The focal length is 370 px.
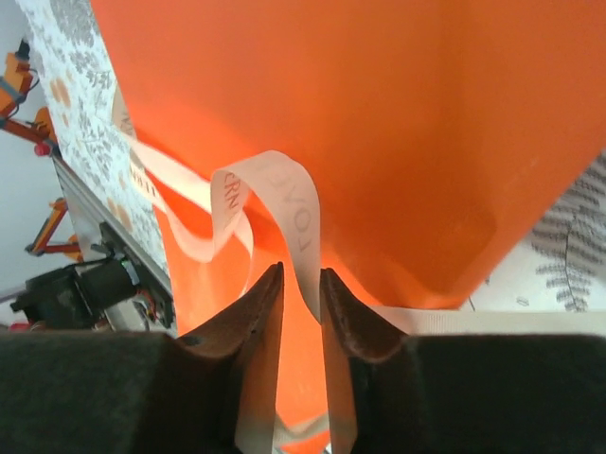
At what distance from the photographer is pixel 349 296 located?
0.352 ft

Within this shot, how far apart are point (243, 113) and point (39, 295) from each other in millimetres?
429

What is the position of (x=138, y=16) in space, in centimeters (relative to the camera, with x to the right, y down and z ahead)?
(-8.5, -10.8, 19.0)

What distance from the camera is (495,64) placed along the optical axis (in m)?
0.099

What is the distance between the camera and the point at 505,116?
4.06 inches

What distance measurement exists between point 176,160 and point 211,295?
99 mm

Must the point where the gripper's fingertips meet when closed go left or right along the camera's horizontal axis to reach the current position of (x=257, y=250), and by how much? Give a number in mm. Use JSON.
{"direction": "left", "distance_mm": 25}

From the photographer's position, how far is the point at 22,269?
75.9 centimetres

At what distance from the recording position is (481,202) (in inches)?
4.63

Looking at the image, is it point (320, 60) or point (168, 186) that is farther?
point (168, 186)

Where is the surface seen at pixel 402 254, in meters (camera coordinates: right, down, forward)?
(0.038, 0.011, 0.143)

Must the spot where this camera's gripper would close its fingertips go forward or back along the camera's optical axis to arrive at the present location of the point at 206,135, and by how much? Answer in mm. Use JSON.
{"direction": "forward", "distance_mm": 43}

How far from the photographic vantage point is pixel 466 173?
0.381ft

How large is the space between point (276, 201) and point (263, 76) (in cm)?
5.2

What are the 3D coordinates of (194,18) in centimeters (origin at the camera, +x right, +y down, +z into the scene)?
(-4.9, -9.2, 16.3)

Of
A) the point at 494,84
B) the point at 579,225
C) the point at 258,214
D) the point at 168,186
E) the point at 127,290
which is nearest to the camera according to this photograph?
the point at 494,84

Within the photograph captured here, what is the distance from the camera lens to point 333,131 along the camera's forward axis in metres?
0.140

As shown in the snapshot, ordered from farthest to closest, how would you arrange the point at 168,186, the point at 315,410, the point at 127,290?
the point at 127,290, the point at 168,186, the point at 315,410

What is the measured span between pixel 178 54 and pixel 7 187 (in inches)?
26.51

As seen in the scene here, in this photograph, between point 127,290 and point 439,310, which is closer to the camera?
point 439,310

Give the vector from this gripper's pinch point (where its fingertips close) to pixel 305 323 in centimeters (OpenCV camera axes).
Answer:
(0.2, 3.3, 4.9)

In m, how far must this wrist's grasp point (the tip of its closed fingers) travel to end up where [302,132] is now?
0.056

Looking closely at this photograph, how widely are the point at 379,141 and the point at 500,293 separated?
0.087 metres

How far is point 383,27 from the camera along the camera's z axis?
0.371ft

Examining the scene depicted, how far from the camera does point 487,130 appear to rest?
0.107 meters

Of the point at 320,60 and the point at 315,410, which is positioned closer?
the point at 320,60

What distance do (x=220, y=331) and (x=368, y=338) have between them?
3.2cm
